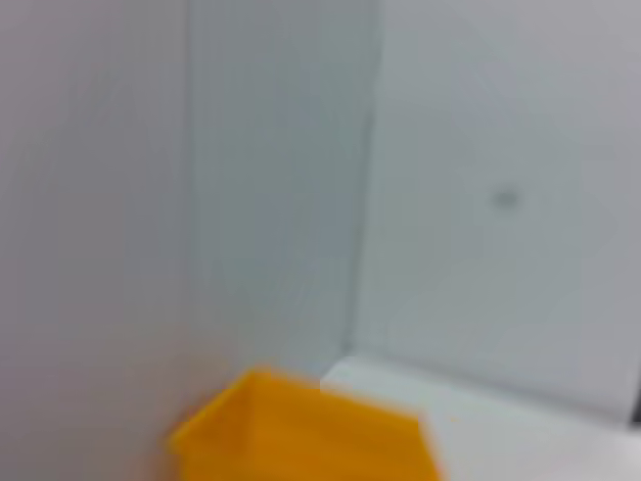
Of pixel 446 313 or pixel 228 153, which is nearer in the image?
pixel 228 153

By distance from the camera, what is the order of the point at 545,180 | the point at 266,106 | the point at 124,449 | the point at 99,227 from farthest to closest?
the point at 545,180
the point at 266,106
the point at 124,449
the point at 99,227

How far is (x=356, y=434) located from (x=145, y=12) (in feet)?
1.39

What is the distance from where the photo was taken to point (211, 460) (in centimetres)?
53.7

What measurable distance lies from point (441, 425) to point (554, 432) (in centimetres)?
13.6

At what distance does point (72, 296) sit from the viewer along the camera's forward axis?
42.3cm

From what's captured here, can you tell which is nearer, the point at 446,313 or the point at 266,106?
the point at 266,106

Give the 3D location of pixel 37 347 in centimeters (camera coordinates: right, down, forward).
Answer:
(-18.4, 7.0, 40.5)

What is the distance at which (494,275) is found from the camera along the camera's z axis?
85.8 centimetres

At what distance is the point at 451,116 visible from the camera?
0.83 m

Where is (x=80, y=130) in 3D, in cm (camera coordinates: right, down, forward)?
(-15.4, -7.1, 40.1)

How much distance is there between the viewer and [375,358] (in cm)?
93.1

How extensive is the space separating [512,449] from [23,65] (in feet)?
2.09

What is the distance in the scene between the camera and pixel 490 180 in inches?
32.69

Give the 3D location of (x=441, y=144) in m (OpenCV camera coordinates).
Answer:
(0.163, -0.130, 0.848)

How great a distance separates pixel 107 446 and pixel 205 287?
6.13 inches

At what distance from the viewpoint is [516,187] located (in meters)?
0.82

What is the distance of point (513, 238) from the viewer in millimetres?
834

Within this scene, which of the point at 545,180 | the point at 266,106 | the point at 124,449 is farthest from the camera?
the point at 545,180

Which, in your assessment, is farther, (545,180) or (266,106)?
(545,180)

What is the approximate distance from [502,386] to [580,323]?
13.5cm

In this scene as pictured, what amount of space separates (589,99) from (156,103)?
0.53 meters

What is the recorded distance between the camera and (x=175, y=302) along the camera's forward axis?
0.53 meters
